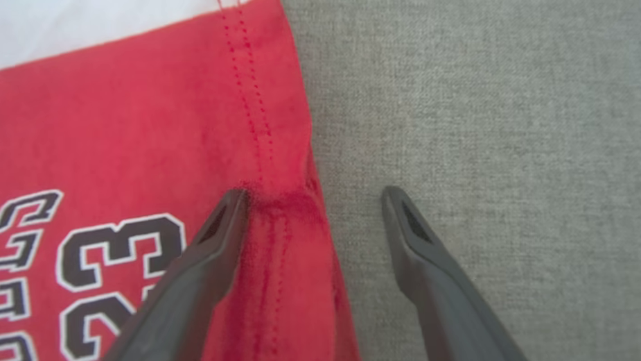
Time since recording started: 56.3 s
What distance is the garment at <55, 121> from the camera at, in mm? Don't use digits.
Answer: One hundred ten millimetres.
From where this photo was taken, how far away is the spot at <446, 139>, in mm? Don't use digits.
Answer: One hundred millimetres.
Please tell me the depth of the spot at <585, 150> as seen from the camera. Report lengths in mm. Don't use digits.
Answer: Ninety-eight millimetres.
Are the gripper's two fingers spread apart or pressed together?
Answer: Spread apart
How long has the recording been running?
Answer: 56.3 s
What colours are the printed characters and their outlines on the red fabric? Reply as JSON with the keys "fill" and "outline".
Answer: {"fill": "black", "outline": "white"}
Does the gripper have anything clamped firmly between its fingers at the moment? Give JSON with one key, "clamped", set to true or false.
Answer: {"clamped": false}
